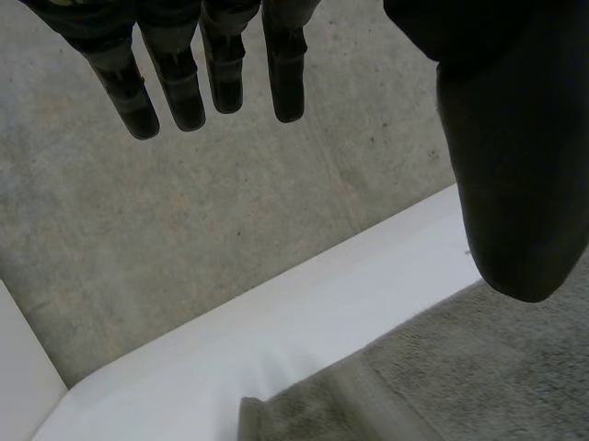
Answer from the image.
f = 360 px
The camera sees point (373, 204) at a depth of 70 cm.
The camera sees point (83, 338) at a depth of 59 cm.
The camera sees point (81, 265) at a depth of 59 cm.
